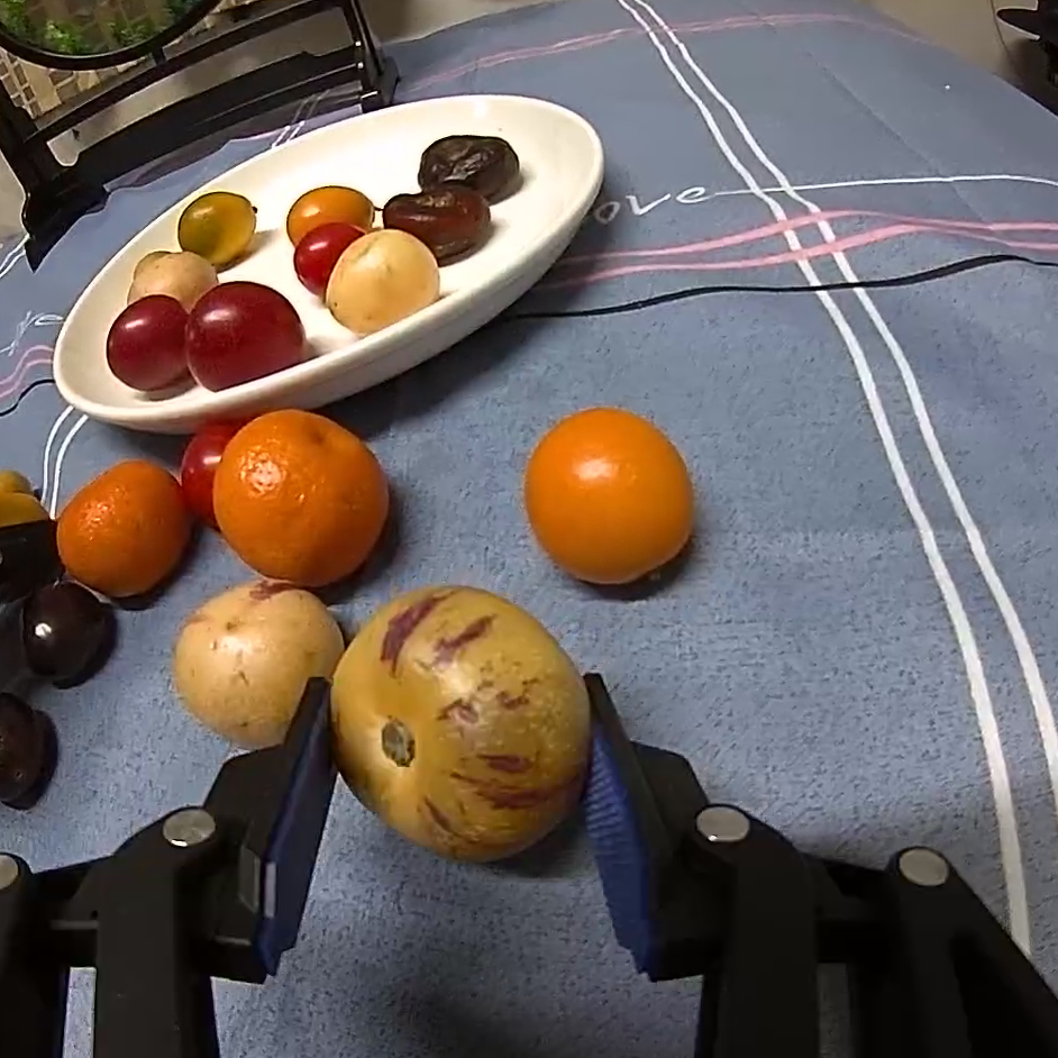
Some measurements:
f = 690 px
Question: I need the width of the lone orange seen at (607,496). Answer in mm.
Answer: 36 millimetres

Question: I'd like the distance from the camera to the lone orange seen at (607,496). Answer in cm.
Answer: 13.9 centimetres

